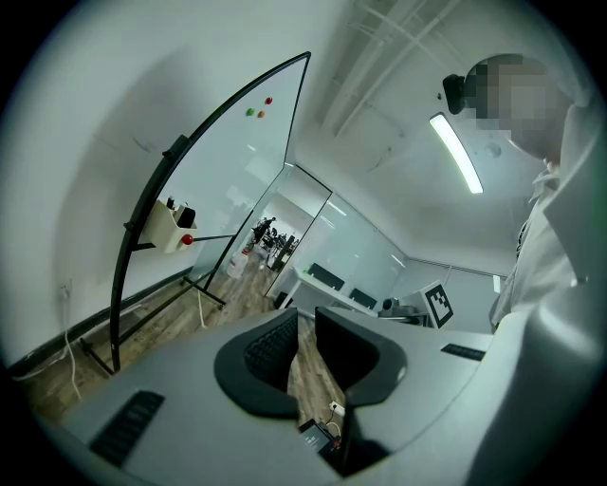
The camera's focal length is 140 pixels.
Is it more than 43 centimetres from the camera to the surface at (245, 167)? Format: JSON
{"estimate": true}
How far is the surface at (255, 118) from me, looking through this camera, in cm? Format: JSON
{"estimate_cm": 43.6}
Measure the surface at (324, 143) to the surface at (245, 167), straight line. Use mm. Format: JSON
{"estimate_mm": 2594}
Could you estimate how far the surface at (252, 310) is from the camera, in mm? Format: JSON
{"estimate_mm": 1851}
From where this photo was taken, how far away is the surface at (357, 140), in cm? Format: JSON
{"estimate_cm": 250.6}
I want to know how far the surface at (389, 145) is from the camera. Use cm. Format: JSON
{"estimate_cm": 223.2}
